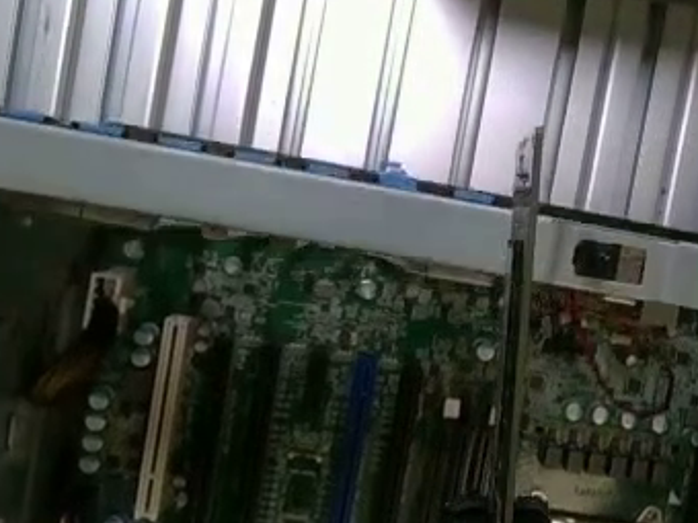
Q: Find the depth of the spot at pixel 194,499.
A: Looks like 35.6 cm.
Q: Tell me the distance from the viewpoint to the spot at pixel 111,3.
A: Its depth is about 36.0 cm.
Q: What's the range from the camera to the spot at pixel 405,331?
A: Looks like 35.9 cm.
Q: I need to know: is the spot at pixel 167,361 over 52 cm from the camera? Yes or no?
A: No.
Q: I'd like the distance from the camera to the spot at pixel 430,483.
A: Looks like 35.9 cm.
